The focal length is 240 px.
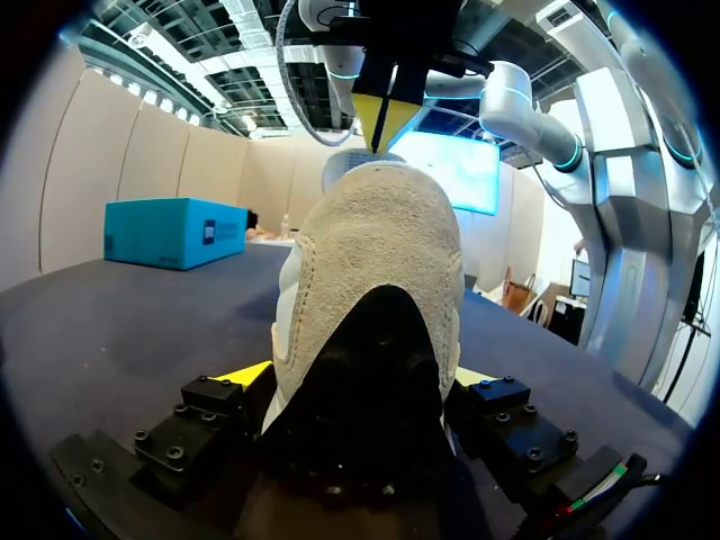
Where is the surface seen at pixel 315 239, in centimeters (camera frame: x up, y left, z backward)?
(1.3, 1.5, -8.3)

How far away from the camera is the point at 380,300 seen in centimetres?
7.2

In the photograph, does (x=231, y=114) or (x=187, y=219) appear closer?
(x=187, y=219)

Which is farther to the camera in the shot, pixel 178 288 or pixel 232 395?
pixel 178 288

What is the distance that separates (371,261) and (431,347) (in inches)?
1.34

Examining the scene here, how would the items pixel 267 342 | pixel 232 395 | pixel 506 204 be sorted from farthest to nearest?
pixel 506 204 > pixel 267 342 > pixel 232 395

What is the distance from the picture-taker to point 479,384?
7.7 cm

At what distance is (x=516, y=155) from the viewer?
3.312 m

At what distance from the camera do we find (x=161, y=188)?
1.614 meters

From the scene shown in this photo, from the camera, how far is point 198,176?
1.965 m

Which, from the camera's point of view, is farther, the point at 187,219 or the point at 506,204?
the point at 506,204

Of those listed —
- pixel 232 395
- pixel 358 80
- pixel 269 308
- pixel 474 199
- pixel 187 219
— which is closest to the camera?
pixel 232 395

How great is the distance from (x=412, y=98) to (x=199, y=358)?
0.229 m

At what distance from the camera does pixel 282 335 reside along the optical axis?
8.0cm

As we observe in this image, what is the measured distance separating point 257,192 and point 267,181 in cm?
17.6

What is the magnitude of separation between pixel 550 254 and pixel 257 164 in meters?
3.709

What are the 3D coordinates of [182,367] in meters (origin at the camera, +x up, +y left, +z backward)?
(-0.065, 0.125, -0.127)

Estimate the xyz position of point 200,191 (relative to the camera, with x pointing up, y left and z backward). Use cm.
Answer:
(90.6, 169.4, -204.8)

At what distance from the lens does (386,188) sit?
0.270ft

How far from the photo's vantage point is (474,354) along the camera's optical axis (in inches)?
8.38

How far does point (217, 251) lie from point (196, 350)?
438mm

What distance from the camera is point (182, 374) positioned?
12.0 cm

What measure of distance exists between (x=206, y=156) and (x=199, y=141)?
0.686ft
